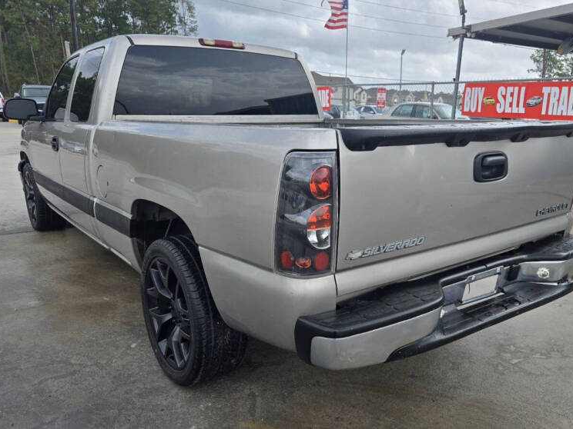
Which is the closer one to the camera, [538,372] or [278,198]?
[278,198]

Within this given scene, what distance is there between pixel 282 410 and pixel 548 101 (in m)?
9.29

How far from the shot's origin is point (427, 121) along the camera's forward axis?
11.8 feet

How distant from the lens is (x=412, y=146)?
189cm

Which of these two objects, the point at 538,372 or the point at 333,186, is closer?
the point at 333,186

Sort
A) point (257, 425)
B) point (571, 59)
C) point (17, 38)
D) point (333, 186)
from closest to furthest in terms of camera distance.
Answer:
point (333, 186) → point (257, 425) → point (571, 59) → point (17, 38)

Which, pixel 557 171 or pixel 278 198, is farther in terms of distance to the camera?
pixel 557 171

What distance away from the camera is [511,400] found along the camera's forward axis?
95.5 inches

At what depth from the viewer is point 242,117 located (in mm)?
3480

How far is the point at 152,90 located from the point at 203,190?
1442 millimetres

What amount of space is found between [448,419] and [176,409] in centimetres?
133

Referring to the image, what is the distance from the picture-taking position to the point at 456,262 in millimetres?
2163

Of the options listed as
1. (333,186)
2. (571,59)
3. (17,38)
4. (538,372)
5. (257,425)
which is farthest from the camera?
(17,38)

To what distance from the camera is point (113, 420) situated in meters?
2.25

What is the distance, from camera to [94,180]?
10.6 ft

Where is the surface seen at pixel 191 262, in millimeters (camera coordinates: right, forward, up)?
(-466, 2318, -236)

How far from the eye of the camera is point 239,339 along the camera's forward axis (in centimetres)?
238

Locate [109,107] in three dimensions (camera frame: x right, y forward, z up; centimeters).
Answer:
(-118, 315, 72)

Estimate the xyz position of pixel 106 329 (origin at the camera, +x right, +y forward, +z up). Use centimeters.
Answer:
(-120, 317, -77)

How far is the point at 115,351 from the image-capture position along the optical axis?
9.47ft

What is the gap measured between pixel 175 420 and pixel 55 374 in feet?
2.76

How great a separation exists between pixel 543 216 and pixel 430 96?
9329mm

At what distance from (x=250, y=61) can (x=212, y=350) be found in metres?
2.24
